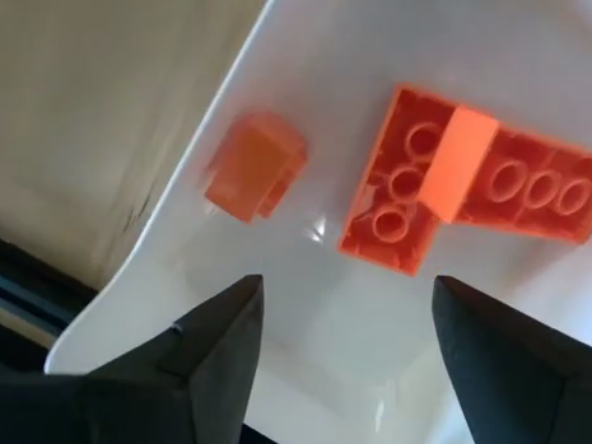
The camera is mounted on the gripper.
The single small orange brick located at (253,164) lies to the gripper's left.
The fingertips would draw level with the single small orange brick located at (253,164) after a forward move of 1.8 inches.
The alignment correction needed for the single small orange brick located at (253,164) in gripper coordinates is 1.3 inches left and 1.0 inches up.
